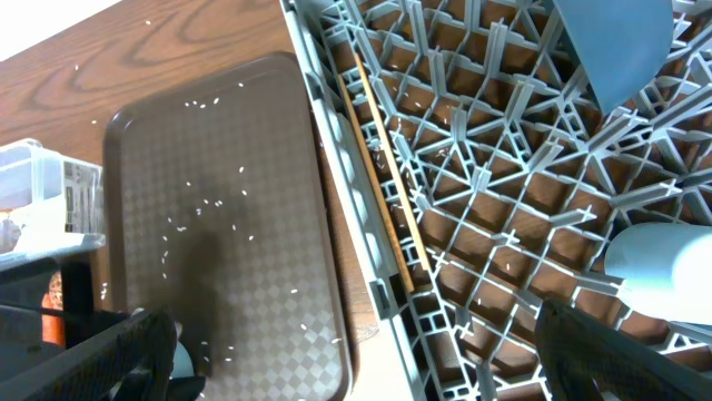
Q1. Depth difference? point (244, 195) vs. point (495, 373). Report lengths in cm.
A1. About 9.9 cm

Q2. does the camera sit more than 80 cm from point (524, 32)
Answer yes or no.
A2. No

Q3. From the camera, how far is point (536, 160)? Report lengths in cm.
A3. About 32.8 cm

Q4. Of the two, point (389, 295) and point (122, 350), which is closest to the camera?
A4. Point (122, 350)

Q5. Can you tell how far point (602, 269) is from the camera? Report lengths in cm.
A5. About 30.5 cm

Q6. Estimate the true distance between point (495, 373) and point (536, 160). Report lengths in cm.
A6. About 19.9 cm

